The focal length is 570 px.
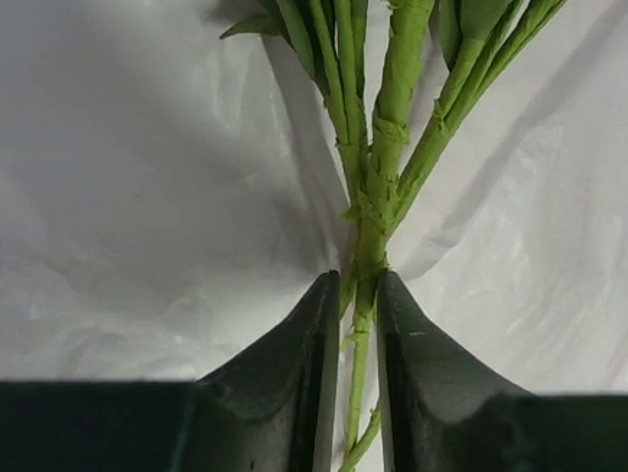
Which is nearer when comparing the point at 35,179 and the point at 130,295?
the point at 35,179

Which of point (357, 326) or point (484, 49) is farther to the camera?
point (357, 326)

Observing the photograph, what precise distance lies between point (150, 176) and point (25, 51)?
0.03m

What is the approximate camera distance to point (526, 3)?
12.1 cm

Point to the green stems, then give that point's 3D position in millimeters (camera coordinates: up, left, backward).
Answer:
[393, 80], at (31, -16, -112)

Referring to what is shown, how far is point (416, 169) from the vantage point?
0.14 metres

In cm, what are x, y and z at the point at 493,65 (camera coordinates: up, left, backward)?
(4.0, -4.2, -12.7)

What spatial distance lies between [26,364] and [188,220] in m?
0.05

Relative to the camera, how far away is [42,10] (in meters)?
0.10

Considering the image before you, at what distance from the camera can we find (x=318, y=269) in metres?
0.15

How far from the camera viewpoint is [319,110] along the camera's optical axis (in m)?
0.13

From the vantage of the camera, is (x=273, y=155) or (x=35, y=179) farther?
(x=273, y=155)

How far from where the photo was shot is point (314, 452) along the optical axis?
7.9 centimetres

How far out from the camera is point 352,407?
0.621 feet

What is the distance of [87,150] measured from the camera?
0.11 m

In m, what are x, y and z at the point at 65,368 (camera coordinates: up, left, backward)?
(-0.030, 0.056, -0.133)

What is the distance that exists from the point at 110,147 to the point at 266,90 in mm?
34

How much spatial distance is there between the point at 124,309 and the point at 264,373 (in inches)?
2.38
